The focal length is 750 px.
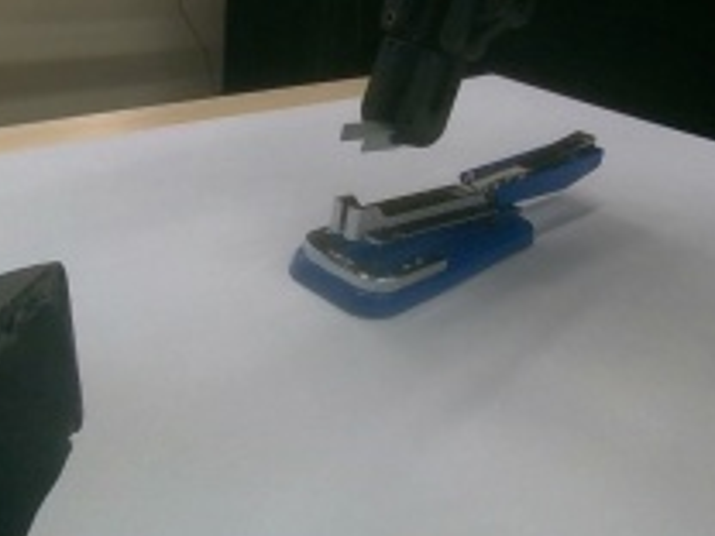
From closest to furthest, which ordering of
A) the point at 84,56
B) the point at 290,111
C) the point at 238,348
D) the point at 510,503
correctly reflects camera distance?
the point at 510,503, the point at 238,348, the point at 290,111, the point at 84,56

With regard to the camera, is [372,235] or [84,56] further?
[84,56]

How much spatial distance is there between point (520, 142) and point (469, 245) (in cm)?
23.4

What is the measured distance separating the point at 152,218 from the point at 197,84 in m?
1.464

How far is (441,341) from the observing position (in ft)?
0.985

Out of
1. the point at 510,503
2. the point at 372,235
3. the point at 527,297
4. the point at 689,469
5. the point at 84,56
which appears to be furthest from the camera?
the point at 84,56

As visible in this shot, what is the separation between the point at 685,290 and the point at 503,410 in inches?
6.18

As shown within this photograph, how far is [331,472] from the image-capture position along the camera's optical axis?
229 millimetres

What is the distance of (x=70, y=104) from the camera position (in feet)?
5.090

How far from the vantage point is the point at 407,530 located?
0.212m

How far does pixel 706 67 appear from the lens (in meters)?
0.879

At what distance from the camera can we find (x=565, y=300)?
34.5 cm

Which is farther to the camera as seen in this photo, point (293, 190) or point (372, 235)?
point (293, 190)

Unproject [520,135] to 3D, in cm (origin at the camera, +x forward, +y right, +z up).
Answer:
(57.2, 12.5, 10.2)

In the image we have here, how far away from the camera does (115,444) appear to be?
0.228 metres

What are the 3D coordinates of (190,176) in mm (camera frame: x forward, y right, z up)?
(416, -94, 51)

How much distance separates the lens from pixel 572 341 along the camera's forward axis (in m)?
0.313

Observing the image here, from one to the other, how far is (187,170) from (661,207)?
0.294 metres

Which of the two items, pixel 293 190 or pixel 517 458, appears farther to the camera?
pixel 293 190

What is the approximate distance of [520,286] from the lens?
350 millimetres

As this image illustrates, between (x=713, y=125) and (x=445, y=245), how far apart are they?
0.685 metres

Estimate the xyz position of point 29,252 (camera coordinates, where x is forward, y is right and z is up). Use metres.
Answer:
(0.321, -0.143, 0.007)

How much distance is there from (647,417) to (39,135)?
40.9 centimetres
